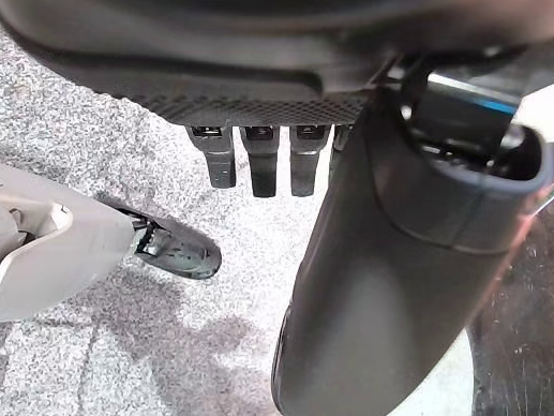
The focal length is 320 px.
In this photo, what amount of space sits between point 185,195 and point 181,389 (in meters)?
0.294

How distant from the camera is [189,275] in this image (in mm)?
492

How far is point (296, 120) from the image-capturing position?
3.69 inches

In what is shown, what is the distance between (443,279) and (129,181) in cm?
50.5

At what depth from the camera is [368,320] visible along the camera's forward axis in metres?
0.065

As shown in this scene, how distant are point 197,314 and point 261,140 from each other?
422mm

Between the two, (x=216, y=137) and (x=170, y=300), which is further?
(x=170, y=300)

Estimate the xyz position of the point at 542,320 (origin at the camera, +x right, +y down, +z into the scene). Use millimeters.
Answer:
(184, 78, 220)

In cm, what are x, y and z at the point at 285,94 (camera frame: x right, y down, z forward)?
(0.2, -2.2, 6.4)

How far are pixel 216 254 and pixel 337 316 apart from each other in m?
0.457

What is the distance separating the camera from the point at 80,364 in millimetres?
457

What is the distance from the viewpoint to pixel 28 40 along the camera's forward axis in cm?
5.4

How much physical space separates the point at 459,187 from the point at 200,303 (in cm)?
50.7

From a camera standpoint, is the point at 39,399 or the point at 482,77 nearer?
the point at 482,77

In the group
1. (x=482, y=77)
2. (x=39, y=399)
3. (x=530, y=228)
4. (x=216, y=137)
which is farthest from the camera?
(x=39, y=399)

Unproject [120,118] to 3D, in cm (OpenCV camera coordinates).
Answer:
(-22.9, -13.1, 49.3)

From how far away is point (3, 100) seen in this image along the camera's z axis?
0.455 meters

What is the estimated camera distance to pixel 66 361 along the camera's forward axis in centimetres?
45.2

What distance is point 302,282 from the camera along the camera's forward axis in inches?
2.97

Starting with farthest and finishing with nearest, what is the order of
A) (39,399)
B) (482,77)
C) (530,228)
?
(39,399) → (530,228) → (482,77)

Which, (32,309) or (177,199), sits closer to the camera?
(32,309)

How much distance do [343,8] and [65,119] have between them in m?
0.536

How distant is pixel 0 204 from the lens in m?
0.150
